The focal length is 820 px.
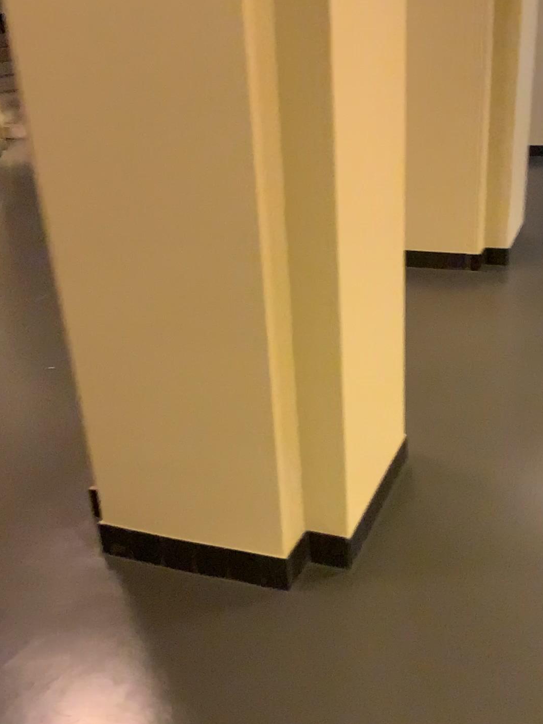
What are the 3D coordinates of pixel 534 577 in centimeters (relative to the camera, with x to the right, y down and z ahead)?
(66, 54, 203)

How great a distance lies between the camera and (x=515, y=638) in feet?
6.07

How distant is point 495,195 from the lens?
4.20 m

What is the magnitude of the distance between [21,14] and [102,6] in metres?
0.26

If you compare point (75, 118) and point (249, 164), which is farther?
point (75, 118)

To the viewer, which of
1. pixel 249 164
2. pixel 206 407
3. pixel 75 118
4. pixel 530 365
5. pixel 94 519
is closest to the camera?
pixel 249 164

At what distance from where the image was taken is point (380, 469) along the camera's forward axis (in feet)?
7.40

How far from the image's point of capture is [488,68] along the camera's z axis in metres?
3.96

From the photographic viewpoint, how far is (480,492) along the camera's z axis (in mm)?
2399

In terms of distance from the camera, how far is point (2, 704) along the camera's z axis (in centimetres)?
180

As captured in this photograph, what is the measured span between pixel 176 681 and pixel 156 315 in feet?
2.70

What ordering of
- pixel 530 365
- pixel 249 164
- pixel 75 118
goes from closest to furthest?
pixel 249 164
pixel 75 118
pixel 530 365

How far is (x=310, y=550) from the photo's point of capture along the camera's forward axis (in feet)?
7.00

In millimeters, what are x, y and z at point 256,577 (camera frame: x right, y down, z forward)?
(-37, 555, 2108)

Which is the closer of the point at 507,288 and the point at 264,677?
the point at 264,677

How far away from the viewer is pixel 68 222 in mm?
1916

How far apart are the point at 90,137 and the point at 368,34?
0.65 meters

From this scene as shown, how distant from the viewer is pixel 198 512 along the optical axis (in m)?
2.10

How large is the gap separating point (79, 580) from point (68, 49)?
1314 millimetres

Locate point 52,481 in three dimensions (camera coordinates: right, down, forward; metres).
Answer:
(-0.70, 0.38, 2.65)

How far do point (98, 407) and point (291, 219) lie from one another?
732 millimetres

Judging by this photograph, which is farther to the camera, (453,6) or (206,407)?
(453,6)

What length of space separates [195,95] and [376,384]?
0.90 meters
